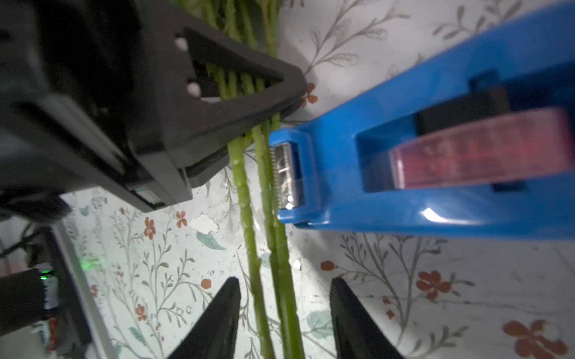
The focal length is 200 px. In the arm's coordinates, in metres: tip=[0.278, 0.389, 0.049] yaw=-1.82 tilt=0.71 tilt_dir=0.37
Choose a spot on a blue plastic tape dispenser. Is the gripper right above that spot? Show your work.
Blue plastic tape dispenser: at (444, 155)
Going straight down, the gripper lands at: (286, 290)
Gap right in the picture: about 0.057 m
Gap up in the picture: about 0.052 m
Picture right, in the arm's axes = (cos(yaw), sin(yaw)) = (cos(-1.82), sin(-1.82)) = (-0.247, -0.969)
Picture up, in the arm's axes = (-sin(yaw), cos(yaw)) = (0.969, -0.247)
Move = gap right * picture right + gap up * picture up = 0.057 * (-0.247, -0.969) + 0.052 * (0.969, -0.247) = (0.036, -0.068) m
New position = tip + move = (0.278, 0.389) + (0.036, -0.068) = (0.314, 0.321) m
Length of the move = sqrt(0.036^2 + (-0.068)^2) = 0.077 m
Lined up (within 0.02 m)? 0.077 >= 0.02, so no
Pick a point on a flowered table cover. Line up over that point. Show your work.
Flowered table cover: at (458, 298)
Going straight down, the gripper lands at: (286, 290)
Gap right in the picture: about 0.071 m
Gap up in the picture: about 0.000 m
Picture right, in the arm's axes = (cos(yaw), sin(yaw)) = (cos(-1.82), sin(-1.82)) = (-0.247, -0.969)
Picture up, in the arm's axes = (-sin(yaw), cos(yaw)) = (0.969, -0.247)
Move = gap right * picture right + gap up * picture up = 0.071 * (-0.247, -0.969) + 0.000 * (0.969, -0.247) = (-0.018, -0.069) m
New position = tip + move = (0.278, 0.389) + (-0.018, -0.069) = (0.260, 0.320) m
Length of the move = sqrt((-0.018)^2 + (-0.069)^2) = 0.071 m
Already lined up (within 0.02 m)? 0.071 >= 0.02, so no
